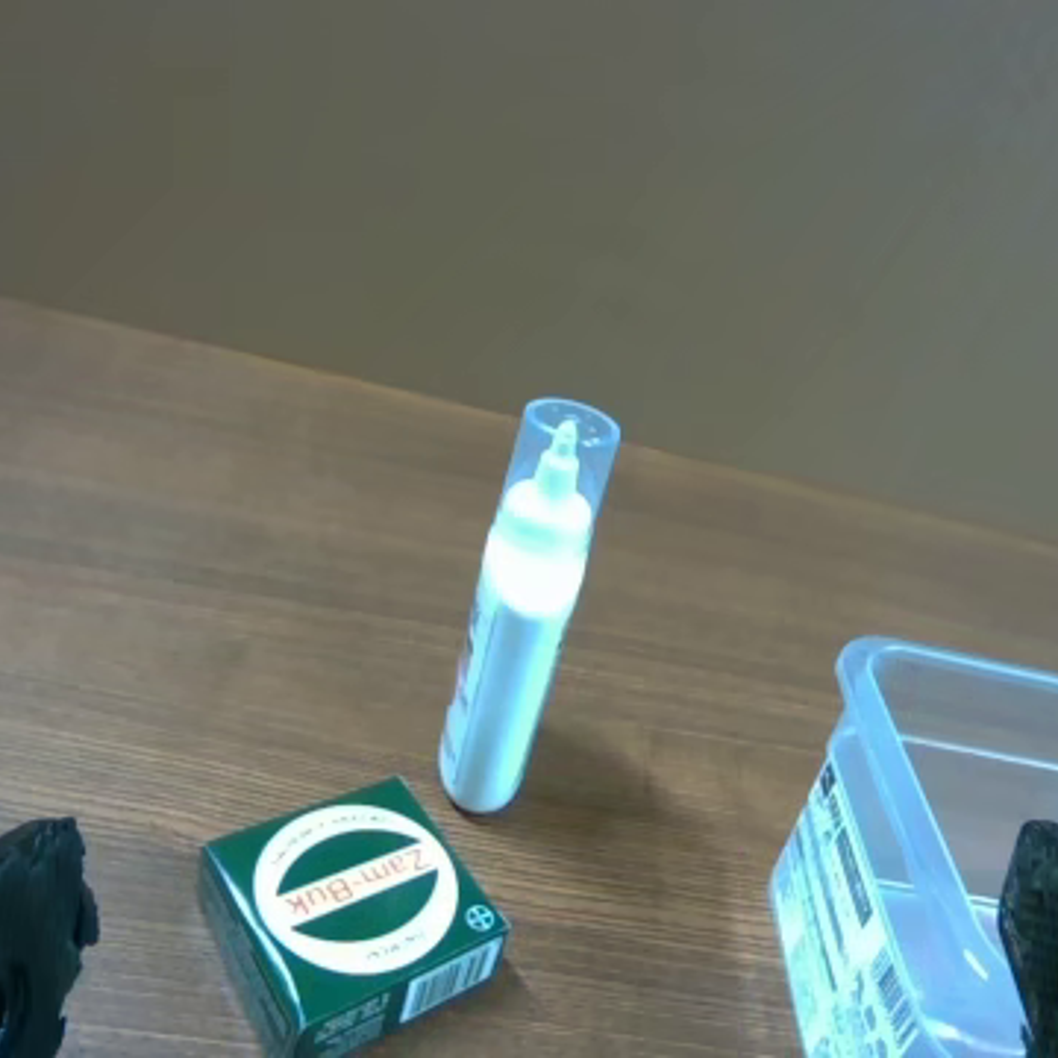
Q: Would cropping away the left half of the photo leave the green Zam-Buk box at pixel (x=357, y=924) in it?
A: No.
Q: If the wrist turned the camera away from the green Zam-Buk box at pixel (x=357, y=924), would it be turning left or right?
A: Right.
